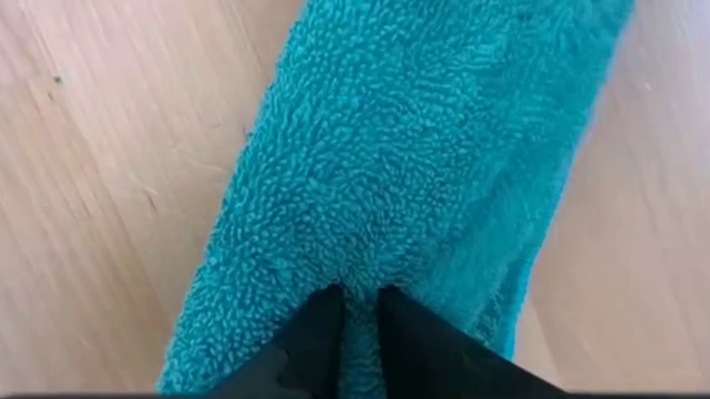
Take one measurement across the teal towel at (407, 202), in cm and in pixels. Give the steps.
Real size ≈ 7.7 cm
Opposite edges: (246, 142), (538, 252)
Size in pixels = √((538 - 246)² + (252 - 142)²) = 312 px
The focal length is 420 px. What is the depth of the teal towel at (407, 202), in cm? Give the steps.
Depth = focal length · real size / size in pixels = 420 · 7.7 / 312 = 10.4 cm
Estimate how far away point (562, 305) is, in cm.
11.0
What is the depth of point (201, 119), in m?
0.090
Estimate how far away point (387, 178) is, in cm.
10.0
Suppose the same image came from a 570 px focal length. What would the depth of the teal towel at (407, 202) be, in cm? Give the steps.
Depth = focal length · real size / size in pixels = 570 · 7.7 / 312 = 14.1 cm
